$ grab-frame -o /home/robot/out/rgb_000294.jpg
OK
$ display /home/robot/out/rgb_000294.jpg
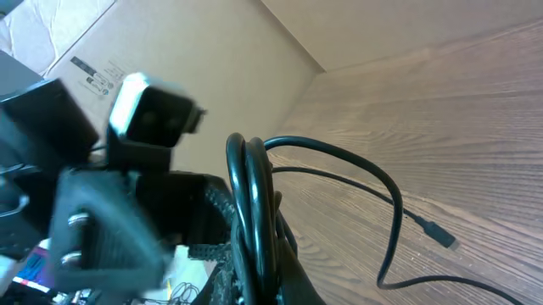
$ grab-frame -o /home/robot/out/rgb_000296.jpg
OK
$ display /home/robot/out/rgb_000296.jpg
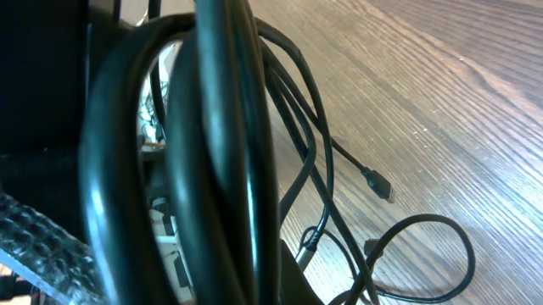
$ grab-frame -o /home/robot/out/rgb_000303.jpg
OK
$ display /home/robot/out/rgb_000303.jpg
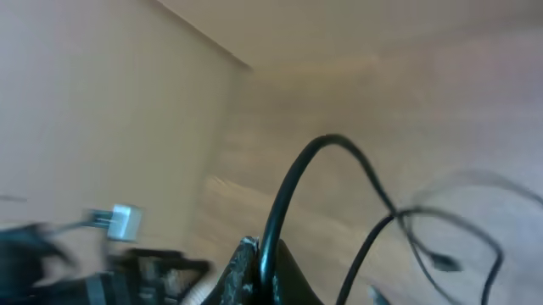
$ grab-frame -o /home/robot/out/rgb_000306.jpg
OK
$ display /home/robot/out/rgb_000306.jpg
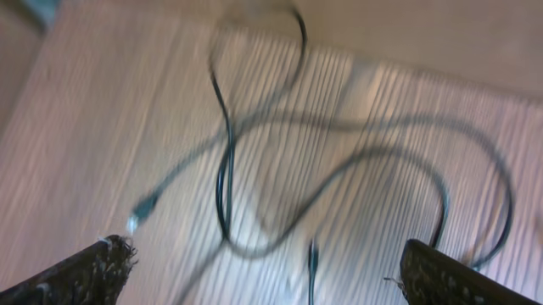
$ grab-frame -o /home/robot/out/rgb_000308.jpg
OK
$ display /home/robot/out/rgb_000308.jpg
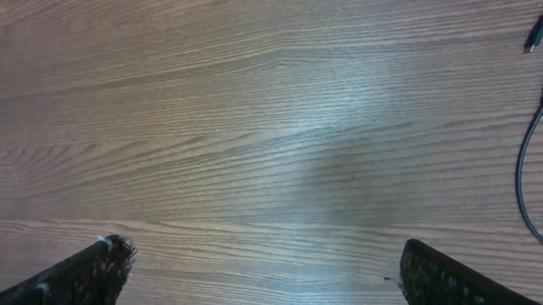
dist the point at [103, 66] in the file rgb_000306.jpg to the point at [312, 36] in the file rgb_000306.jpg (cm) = 25.0
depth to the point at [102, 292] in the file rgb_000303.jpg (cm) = 28.6
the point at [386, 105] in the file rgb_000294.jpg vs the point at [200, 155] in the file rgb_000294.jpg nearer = point at [386, 105] in the file rgb_000294.jpg
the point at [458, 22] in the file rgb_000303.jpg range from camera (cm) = 45.2
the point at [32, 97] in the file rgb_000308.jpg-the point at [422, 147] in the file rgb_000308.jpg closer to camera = point at [422, 147] in the file rgb_000308.jpg
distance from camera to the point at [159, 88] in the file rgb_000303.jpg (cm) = 82.0
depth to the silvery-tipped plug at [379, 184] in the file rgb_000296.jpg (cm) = 33.6
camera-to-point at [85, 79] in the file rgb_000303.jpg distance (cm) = 69.4
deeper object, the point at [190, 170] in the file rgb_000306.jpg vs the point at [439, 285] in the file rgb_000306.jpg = point at [190, 170] in the file rgb_000306.jpg
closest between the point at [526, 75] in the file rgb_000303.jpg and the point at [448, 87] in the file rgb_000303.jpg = point at [526, 75] in the file rgb_000303.jpg
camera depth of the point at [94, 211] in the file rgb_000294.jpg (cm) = 13.7
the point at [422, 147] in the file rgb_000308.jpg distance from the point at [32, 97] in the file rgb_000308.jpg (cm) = 58.8
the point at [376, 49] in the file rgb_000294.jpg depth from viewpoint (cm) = 77.4
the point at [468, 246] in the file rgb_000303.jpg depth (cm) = 38.5
